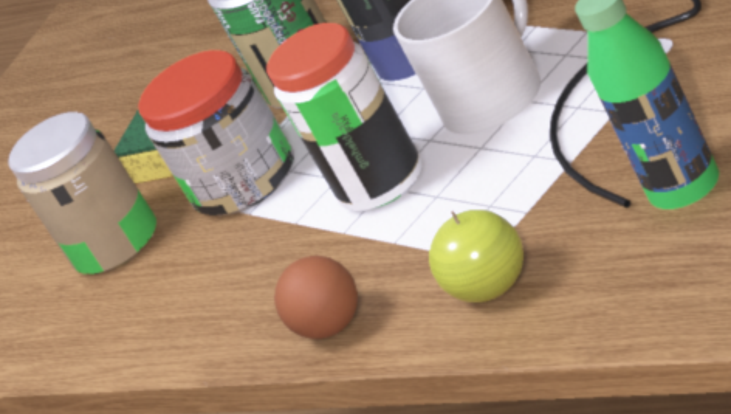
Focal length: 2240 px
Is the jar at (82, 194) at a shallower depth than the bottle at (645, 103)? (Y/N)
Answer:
N
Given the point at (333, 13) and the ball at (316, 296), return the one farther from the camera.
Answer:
the point at (333, 13)
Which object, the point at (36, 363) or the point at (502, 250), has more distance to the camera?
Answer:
the point at (36, 363)
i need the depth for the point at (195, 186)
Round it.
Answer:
171 centimetres
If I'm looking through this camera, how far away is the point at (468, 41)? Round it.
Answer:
161 centimetres
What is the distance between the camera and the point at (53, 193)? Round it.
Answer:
169 centimetres
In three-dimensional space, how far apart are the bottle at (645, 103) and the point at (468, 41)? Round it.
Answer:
22 centimetres
